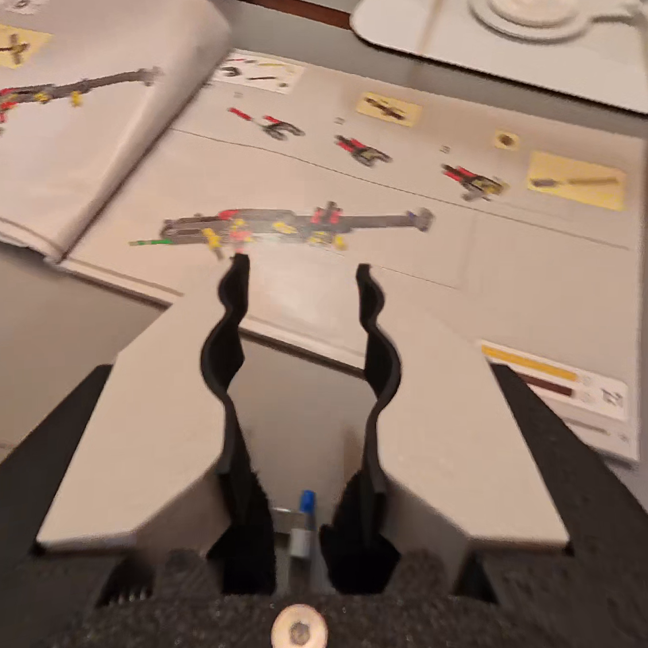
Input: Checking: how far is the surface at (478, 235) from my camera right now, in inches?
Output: 9.3
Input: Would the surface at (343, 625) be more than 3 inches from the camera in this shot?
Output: No
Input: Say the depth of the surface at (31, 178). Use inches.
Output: 9.2
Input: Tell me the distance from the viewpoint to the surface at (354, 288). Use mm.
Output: 219
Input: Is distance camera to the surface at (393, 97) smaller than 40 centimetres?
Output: Yes
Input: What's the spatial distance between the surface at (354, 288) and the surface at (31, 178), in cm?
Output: 17.8
